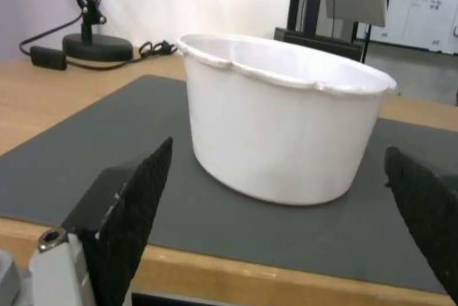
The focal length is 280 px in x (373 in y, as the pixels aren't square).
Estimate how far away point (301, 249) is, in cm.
23.0
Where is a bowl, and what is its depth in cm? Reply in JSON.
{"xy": [285, 119], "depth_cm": 22.9}
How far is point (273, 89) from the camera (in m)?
0.22
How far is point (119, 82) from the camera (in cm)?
51.4
